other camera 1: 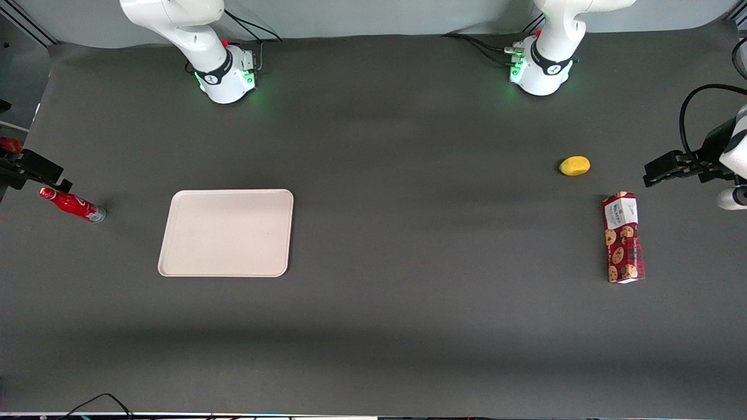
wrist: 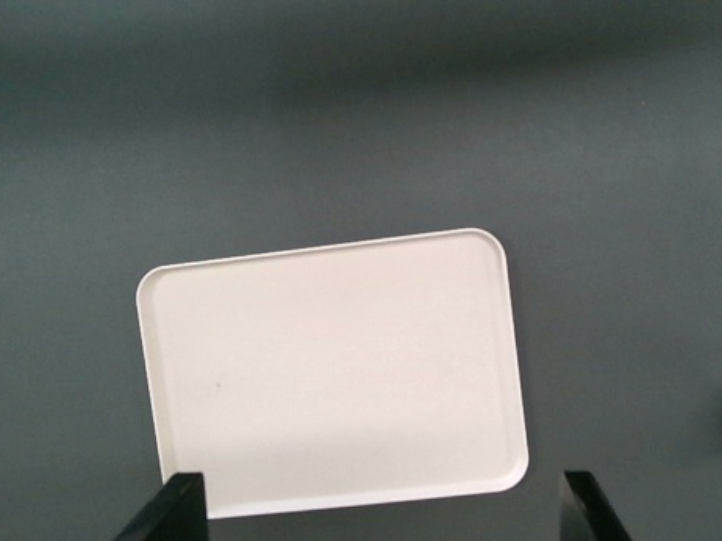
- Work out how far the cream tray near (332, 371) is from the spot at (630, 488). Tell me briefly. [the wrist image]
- About 325 mm apart.
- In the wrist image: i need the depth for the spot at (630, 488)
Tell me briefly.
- Looks like 581 mm.
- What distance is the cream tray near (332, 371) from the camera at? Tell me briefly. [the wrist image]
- 621 mm from the camera.
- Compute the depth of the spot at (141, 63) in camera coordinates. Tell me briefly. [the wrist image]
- The depth is 645 mm.
